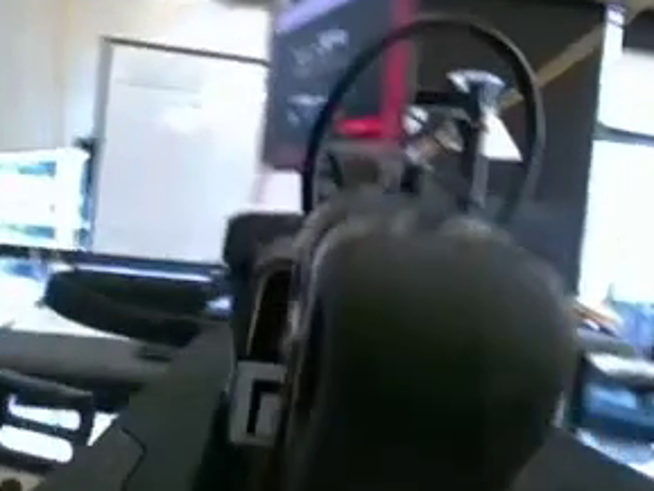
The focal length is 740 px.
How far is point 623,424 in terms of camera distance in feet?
7.97

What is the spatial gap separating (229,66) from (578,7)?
1534 mm

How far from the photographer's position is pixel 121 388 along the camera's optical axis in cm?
83.9

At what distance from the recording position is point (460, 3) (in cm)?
319.1

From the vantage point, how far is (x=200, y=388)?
8.2 cm

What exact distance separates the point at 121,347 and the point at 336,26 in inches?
23.78

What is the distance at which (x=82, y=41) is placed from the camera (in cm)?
293.3

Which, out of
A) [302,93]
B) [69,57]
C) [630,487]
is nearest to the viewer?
[630,487]

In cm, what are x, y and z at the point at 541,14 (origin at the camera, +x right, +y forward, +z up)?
(91.2, 324.8, 99.5)

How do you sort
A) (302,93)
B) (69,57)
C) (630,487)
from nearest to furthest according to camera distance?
(630,487)
(302,93)
(69,57)

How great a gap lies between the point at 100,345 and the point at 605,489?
90.2cm

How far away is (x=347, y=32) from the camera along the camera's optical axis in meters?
1.12

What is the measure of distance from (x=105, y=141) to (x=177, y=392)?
117.73 inches

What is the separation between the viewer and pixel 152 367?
857mm

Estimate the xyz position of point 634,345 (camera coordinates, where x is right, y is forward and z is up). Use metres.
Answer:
(1.009, 2.552, -0.329)

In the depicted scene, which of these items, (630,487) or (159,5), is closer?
(630,487)

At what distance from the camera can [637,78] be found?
336.0 cm

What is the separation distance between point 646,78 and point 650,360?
1.45 m

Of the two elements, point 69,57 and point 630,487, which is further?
point 69,57

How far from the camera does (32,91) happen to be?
291.7cm

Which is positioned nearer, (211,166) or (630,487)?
(630,487)

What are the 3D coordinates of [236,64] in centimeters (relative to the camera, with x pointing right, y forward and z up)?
(-37.7, 297.1, 74.4)

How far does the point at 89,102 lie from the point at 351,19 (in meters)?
2.12
